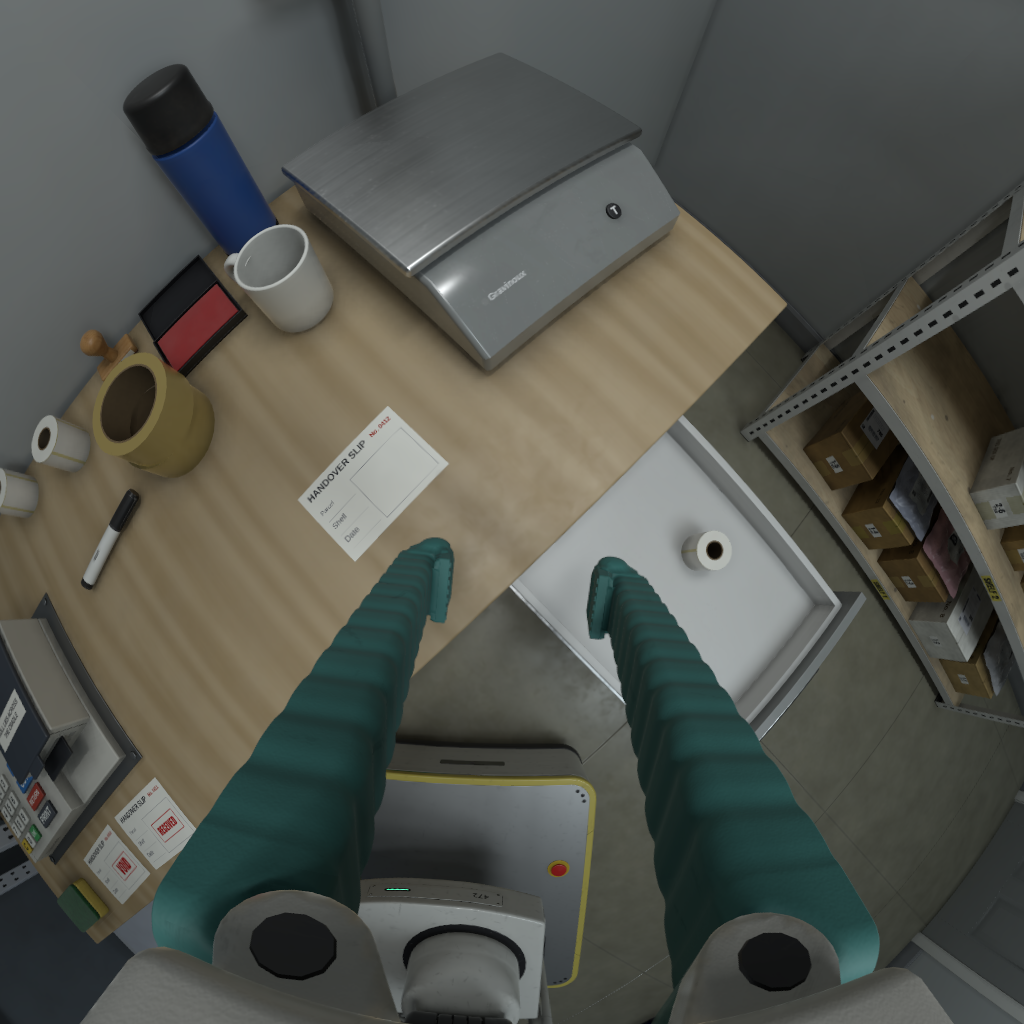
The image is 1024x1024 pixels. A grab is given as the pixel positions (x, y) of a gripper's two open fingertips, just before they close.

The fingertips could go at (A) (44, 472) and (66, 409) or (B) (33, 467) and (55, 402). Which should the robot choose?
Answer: A

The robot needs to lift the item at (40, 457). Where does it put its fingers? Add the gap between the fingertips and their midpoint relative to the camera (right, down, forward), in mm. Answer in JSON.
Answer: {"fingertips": [[52, 475], [70, 414]], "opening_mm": 79, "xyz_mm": [-551, -82, 403]}

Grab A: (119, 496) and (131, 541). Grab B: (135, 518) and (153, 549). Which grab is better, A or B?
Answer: A

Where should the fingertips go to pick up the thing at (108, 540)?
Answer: [[99, 528], [126, 555]]

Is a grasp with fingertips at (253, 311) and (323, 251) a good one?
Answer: Yes

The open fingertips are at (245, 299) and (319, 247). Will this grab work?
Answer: Yes

